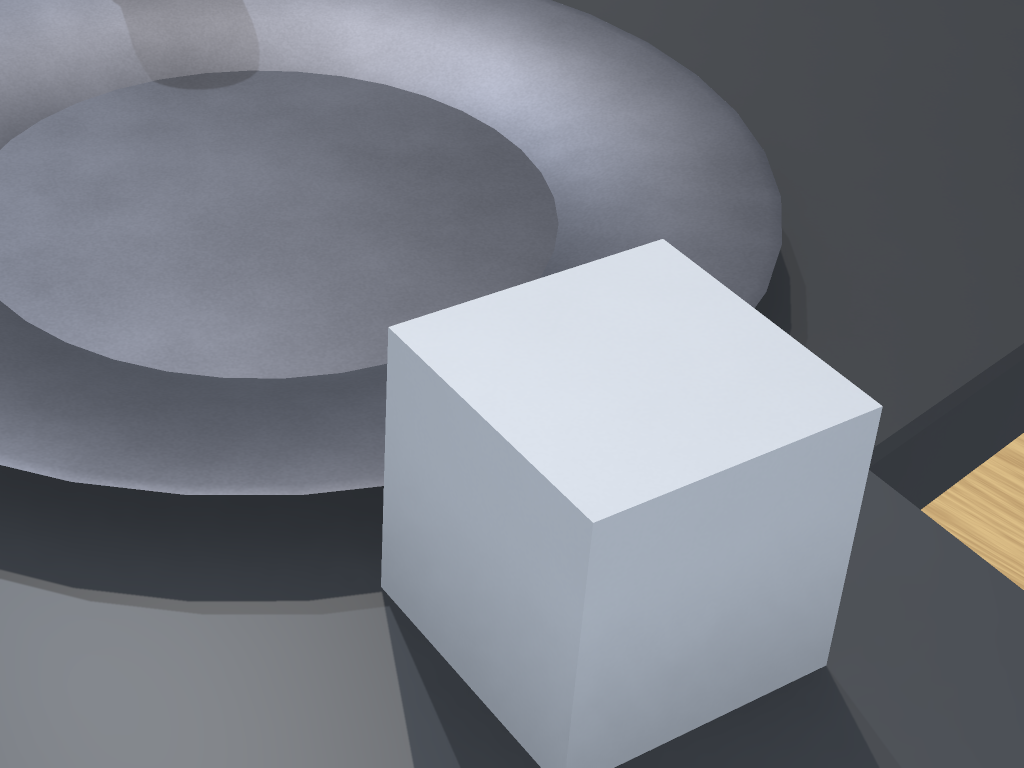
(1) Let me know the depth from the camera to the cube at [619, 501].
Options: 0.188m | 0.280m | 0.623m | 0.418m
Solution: 0.280m
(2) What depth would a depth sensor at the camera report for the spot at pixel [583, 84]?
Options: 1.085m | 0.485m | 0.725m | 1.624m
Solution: 0.485m
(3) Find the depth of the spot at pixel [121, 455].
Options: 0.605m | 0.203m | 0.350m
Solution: 0.350m
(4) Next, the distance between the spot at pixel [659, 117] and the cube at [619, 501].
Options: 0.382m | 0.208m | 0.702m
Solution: 0.208m
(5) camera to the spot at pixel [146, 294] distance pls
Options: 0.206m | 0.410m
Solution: 0.410m
